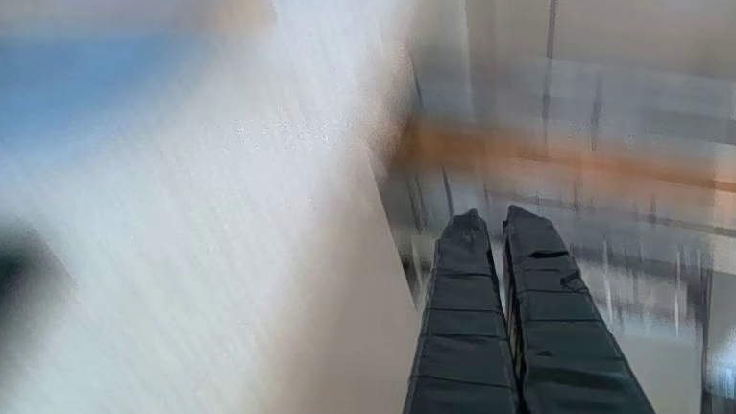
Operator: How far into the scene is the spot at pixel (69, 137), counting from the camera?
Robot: 29.0 centimetres
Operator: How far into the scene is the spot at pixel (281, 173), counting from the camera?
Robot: 26.6 centimetres
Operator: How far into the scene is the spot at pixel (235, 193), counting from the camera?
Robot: 26.3 centimetres
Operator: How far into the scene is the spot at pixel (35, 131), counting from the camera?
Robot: 29.5 centimetres
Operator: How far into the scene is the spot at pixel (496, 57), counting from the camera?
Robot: 73.9 centimetres
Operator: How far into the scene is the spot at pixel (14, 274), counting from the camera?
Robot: 25.8 centimetres
